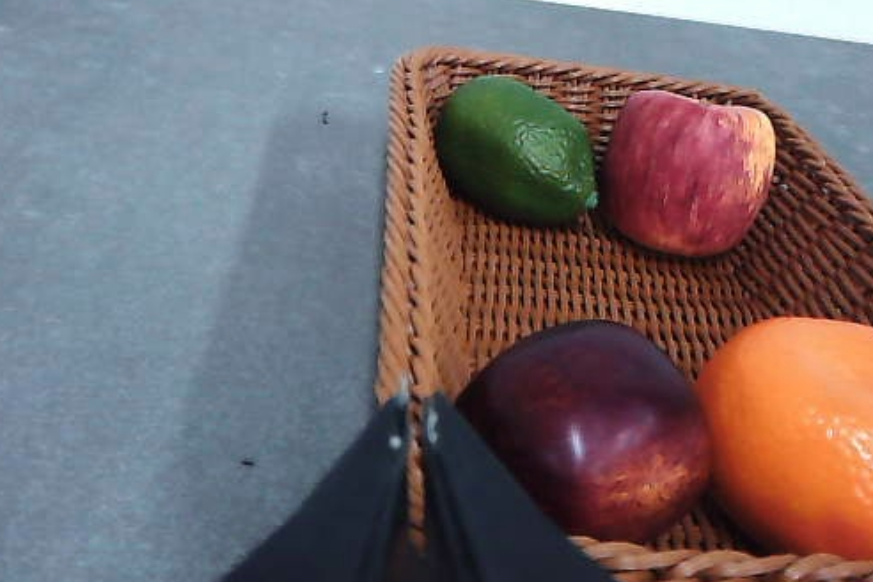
Prompt: Trimming the image upward from its lower edge, which of the red apple at (687, 165) or the orange at (840, 430) is the first to be trimmed off?
Response: the orange

Prompt: Looking at this photo directly, which side of the picture is the orange at (840, 430) on, left or right?
Response: right

